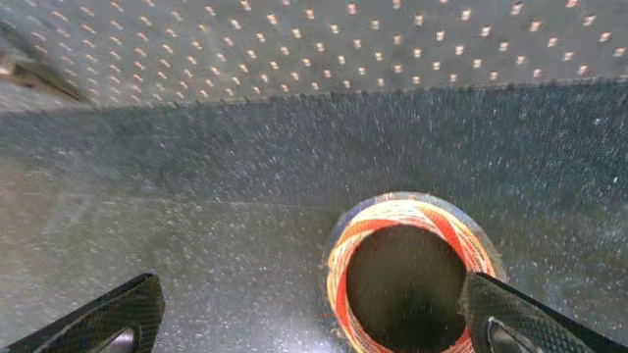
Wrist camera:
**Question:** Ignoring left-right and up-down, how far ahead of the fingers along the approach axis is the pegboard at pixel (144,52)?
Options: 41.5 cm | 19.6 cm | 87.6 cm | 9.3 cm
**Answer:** 19.6 cm

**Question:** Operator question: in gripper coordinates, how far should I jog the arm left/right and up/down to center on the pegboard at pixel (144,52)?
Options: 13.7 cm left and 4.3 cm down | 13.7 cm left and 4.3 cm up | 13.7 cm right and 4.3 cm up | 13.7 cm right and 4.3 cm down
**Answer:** 13.7 cm left and 4.3 cm up

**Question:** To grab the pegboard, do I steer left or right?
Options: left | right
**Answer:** left

